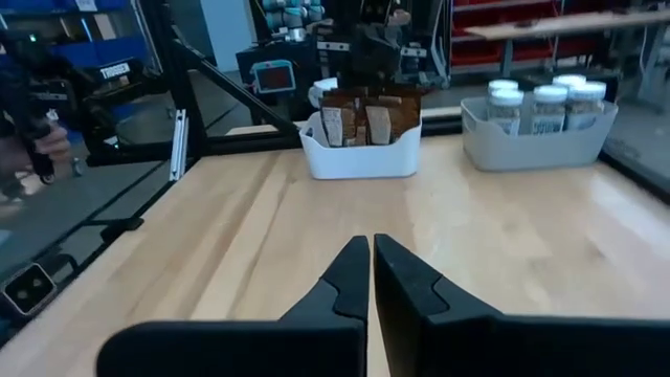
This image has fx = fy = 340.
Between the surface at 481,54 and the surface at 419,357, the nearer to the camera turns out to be the surface at 419,357.
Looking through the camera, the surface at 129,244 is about 47 cm away.
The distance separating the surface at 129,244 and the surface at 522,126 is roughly 61 cm.
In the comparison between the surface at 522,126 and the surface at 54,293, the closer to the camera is the surface at 54,293.
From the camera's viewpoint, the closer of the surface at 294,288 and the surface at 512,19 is the surface at 294,288.
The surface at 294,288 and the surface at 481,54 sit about 395 cm from each other.
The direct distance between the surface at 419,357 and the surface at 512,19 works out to 436 cm.
